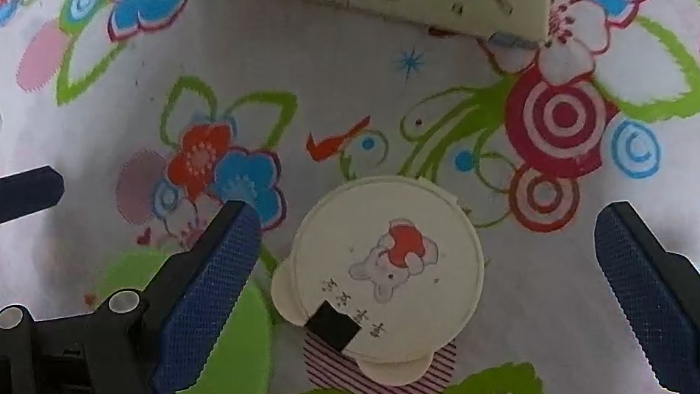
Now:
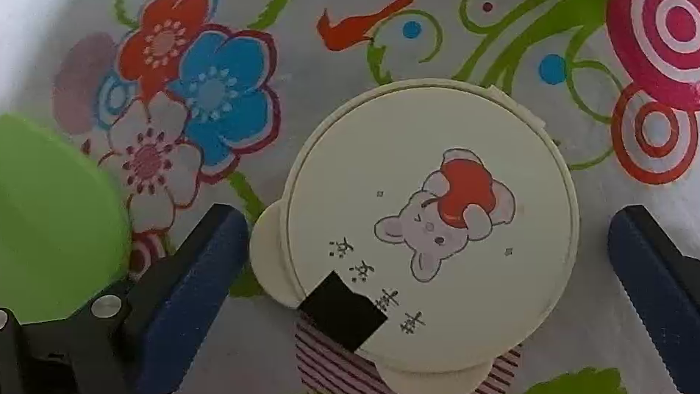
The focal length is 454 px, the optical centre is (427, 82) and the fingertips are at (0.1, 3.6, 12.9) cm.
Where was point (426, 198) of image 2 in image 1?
[380, 250]
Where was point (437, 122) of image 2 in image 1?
[385, 203]
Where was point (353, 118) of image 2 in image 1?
[332, 204]
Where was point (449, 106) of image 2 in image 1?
[392, 193]
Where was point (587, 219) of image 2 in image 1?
[493, 259]
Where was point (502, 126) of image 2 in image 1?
[427, 203]
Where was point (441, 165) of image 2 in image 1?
[389, 229]
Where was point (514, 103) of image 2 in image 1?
[436, 187]
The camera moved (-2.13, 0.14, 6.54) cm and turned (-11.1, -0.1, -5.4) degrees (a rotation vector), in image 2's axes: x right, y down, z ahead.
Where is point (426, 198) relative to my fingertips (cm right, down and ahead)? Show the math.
Match in image 1: (380, 250)
Lens distortion: small
Corrected for the turn = (380, 250) rotated by (11.1, 0.1, 5.4) degrees = (372, 151)
Shift in x = 372 - 426 = -54 px
Pixels from centre = 372 - 427 = -55 px
Depth = (focal length * move right - pixels from centre * move ahead) / shift = (454 * (-2.13) - (-55) * 6.54) / (-54) = (-967.02 - (-359.7)) / (-54) = -607.32 / (-54) = 11.2 cm
Right of the camera = (x - centre x) * depth / focal length = (426 - 427) * 11.2 / 454 = 0.0 cm
Down from the camera = (y - centre y) * depth / focal length = (198 - 82) * 11.2 / 454 = 2.9 cm
From the fingertips = (right, down, depth) - fingertips = (0.0, 2.9, 11.2) - (0.1, 3.6, 12.9) = (-0.1, -0.7, -1.7) cm
Between the fingers? maybe
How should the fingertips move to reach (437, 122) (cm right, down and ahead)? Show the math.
Match in image 1: (385, 203)
Lens distortion: small
Corrected for the turn = (385, 203) rotated by (11.1, 0.1, 5.4) degrees = (380, 108)
Shift in x = 380 - 437 = -57 px
Pixels from centre = 380 - 427 = -47 px
Depth = (focal length * move right - pixels from centre * move ahead) / shift = (454 * (-2.13) - (-47) * 6.54) / (-57) = (-967.02 - (-307.38)) / (-57) = -659.64 / (-57) = 11.6 cm
Right of the camera = (x - centre x) * depth / focal length = (437 - 427) * 11.6 / 454 = 0.3 cm
Down from the camera = (y - centre y) * depth / focal length = (122 - 82) * 11.6 / 454 = 1.0 cm
From the fingertips = (right, down, depth) - fingertips = (0.3, 1.0, 11.6) - (0.1, 3.6, 12.9) = (0.2, -2.6, -1.3) cm
Between the fingers? no
